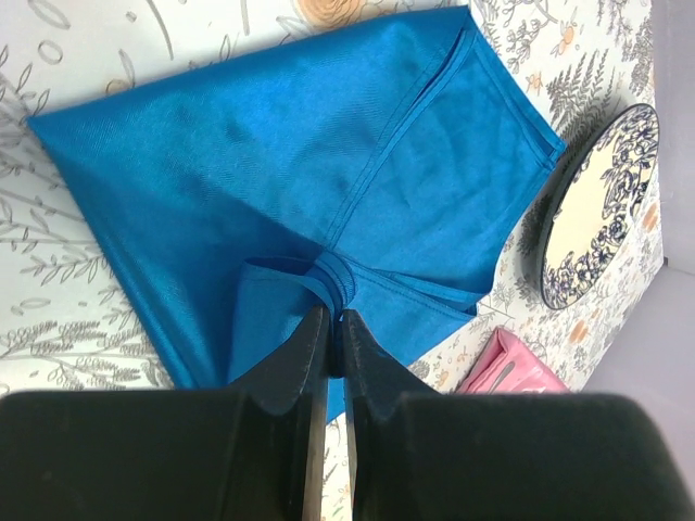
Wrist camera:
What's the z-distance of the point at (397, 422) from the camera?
0.041 m.
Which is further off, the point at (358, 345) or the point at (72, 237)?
The point at (72, 237).
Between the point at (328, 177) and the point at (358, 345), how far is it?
0.132 m.
